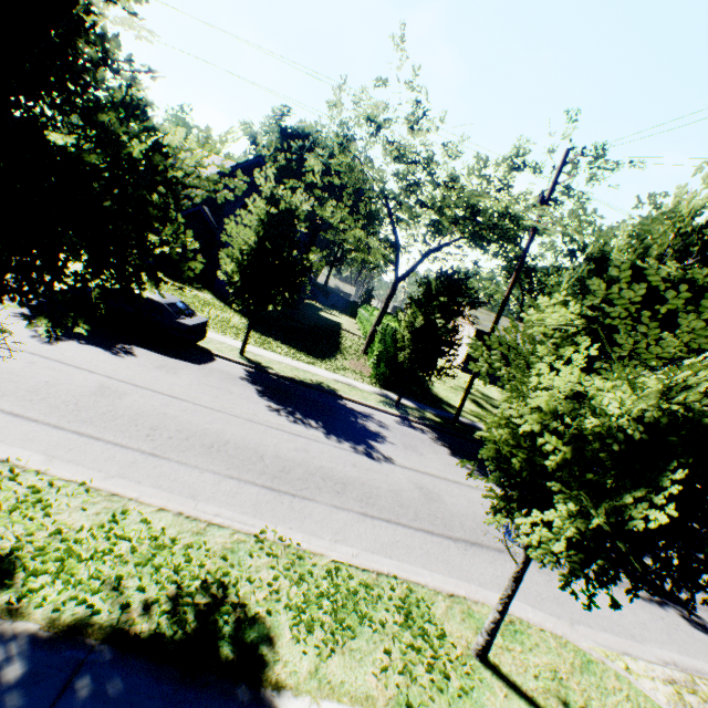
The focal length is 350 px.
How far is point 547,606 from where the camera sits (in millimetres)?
6227

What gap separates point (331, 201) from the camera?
2045 centimetres

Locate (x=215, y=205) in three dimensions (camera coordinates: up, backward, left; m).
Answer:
(12.75, -30.33, 11.89)

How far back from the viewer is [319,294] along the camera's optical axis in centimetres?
6266

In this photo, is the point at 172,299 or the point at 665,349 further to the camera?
the point at 172,299

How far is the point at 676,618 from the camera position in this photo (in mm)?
7238

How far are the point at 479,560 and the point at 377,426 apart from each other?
5.99m

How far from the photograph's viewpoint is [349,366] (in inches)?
805

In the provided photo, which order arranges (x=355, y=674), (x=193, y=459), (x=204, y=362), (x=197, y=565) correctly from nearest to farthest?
1. (x=355, y=674)
2. (x=197, y=565)
3. (x=193, y=459)
4. (x=204, y=362)

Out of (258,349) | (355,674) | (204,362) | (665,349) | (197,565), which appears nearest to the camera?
(665,349)

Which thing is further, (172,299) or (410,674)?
(172,299)

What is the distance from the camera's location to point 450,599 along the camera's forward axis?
5.49m

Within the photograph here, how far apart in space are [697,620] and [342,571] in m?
8.11

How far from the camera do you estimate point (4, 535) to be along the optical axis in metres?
4.03

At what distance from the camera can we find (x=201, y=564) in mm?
4508

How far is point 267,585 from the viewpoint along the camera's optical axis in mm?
4586

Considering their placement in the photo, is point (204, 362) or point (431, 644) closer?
point (431, 644)

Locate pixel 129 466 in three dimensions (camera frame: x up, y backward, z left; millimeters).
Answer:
(-1919, -6051, 3829)

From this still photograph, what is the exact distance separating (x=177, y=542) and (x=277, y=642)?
182 cm

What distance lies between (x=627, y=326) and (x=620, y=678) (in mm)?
5727

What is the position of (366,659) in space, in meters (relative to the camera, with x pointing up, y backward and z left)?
(-3.54, -4.09, -0.15)

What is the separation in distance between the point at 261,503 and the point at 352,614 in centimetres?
245

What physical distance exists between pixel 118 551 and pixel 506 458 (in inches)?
195
